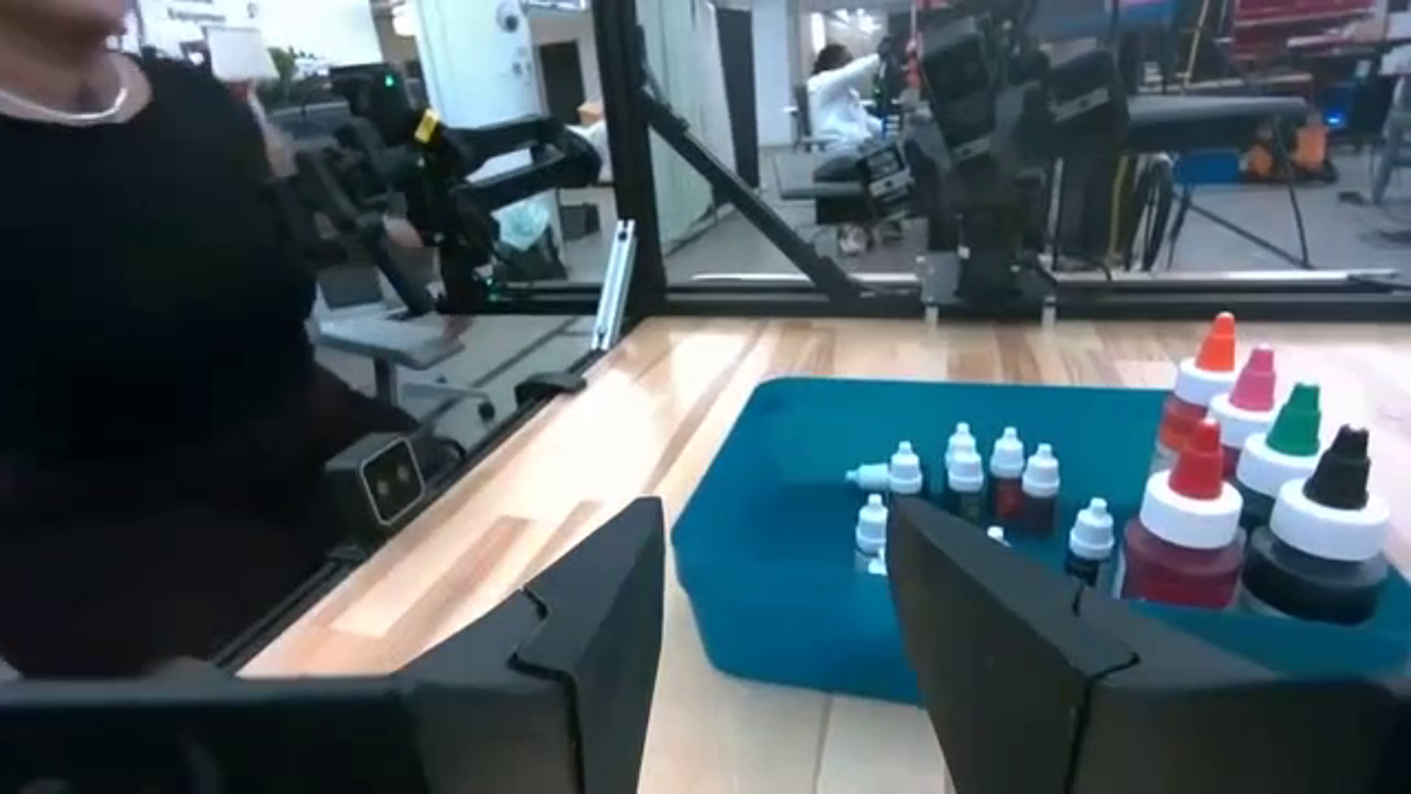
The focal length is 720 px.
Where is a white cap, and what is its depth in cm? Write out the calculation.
Location: (1090, 537)
Endpoints: (1092, 499), (1092, 559)
Span in the image = 559 - 499 = 60 px
Physical span ~ 2.7 cm
Depth = focal length * physical span / span in the image = 720 * 2.7 / 60 = 32.4 cm
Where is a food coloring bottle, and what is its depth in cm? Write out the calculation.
Location: (1315, 561)
Endpoints: (1310, 617), (1334, 443)
Span in the image = sqrt((1334 - 1310)**2 + (617 - 443)**2) = 176 px
Physical span ~ 5.7 cm
Depth = focal length * physical span / span in the image = 720 * 5.7 / 176 = 23.3 cm
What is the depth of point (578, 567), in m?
0.081
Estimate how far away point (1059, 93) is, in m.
0.496
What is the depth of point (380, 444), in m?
0.436
